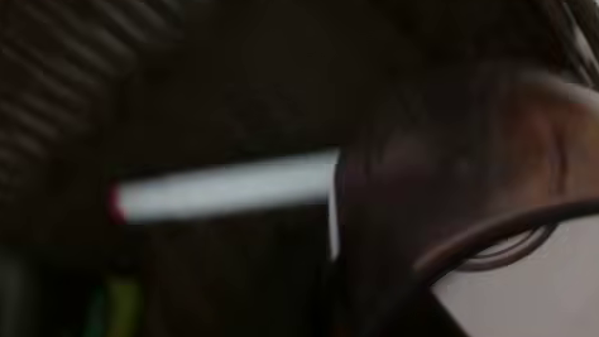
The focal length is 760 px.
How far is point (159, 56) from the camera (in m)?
0.365
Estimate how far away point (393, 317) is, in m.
0.091
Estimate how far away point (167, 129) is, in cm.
35.9
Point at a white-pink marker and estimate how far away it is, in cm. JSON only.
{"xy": [225, 186], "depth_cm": 34.8}
